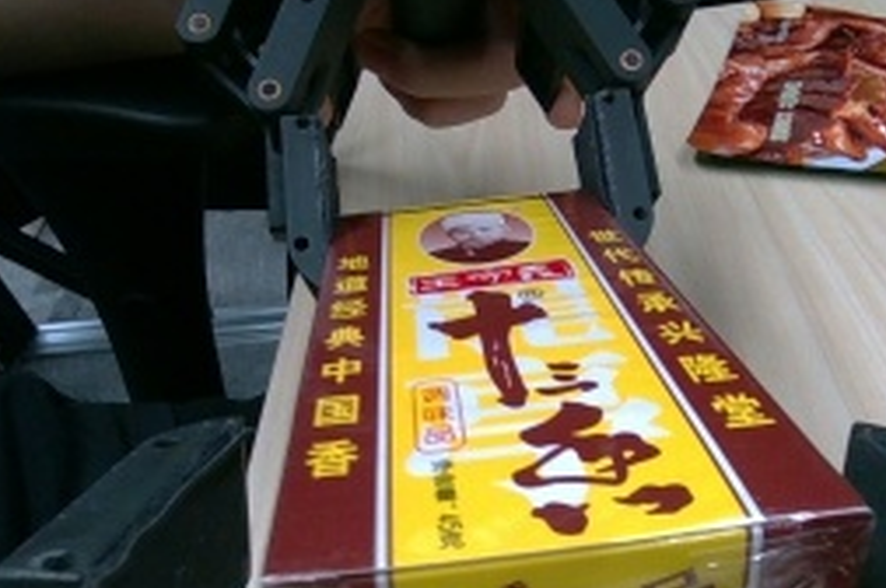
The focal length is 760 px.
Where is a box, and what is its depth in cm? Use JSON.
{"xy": [572, 533], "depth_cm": 7.8}
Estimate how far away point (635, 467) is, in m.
0.086
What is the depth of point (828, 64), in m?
0.349
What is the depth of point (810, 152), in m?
0.313
